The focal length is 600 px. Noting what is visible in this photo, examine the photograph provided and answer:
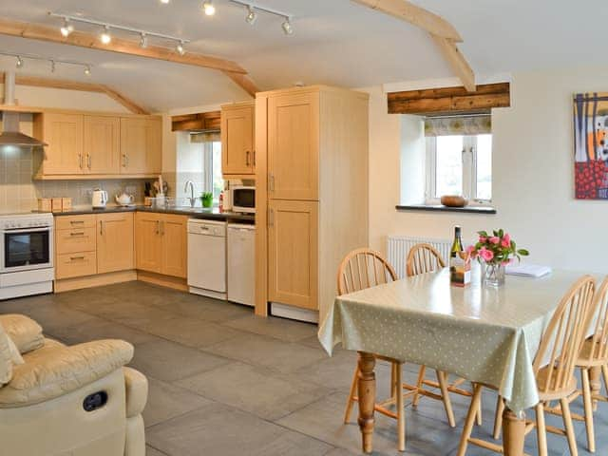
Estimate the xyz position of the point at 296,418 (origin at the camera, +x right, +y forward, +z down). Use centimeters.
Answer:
(-4, 340, 108)

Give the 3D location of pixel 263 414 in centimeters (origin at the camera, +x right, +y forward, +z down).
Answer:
(-23, 347, 108)

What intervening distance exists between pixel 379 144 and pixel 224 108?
1772mm

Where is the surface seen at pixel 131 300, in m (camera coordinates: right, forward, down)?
(-1.88, 6.52, 0.79)

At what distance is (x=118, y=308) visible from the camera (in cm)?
616

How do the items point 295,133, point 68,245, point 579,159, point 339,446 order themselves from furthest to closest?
point 68,245
point 295,133
point 579,159
point 339,446

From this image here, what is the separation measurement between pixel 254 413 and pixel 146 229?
4.39 m

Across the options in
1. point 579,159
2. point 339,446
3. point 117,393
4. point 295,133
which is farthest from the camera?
point 295,133

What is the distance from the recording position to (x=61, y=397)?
2.32 meters

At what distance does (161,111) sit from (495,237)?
5.90m

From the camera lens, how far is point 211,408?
3590 millimetres

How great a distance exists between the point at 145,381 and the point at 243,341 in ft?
7.55

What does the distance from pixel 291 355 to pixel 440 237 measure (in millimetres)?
1796

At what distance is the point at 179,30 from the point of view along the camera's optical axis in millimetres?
5078

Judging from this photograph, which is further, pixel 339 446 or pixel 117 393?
pixel 339 446

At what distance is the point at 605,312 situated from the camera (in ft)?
9.54

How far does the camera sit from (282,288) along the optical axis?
221 inches

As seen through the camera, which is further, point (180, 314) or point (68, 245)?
point (68, 245)

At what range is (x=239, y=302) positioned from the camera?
618 cm

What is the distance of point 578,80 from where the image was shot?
456cm

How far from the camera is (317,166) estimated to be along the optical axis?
5238mm

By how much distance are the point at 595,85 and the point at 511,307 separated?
262cm

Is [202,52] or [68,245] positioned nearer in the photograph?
[202,52]
